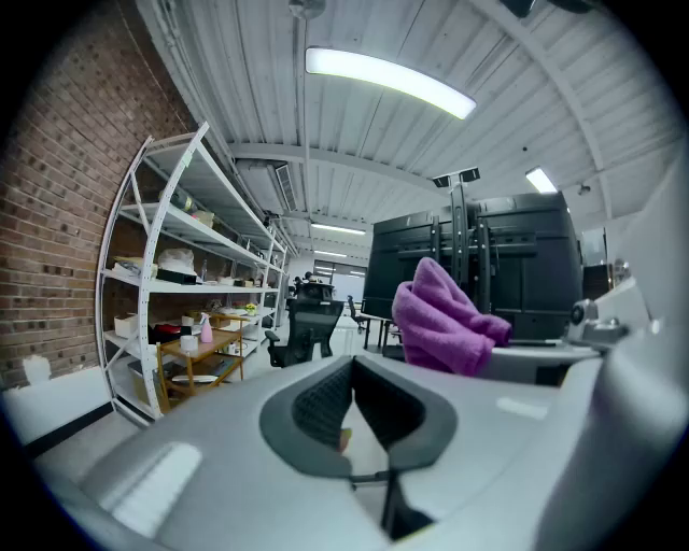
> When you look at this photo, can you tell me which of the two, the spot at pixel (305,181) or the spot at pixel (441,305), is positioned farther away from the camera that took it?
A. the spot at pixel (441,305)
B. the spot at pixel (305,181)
B
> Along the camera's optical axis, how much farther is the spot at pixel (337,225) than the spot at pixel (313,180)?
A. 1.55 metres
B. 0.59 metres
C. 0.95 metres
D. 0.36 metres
C
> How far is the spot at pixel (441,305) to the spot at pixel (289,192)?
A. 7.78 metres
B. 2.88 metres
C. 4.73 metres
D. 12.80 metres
B
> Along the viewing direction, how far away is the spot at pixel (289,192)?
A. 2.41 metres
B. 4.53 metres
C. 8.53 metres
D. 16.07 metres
A
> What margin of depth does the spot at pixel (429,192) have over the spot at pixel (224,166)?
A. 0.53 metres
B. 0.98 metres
A
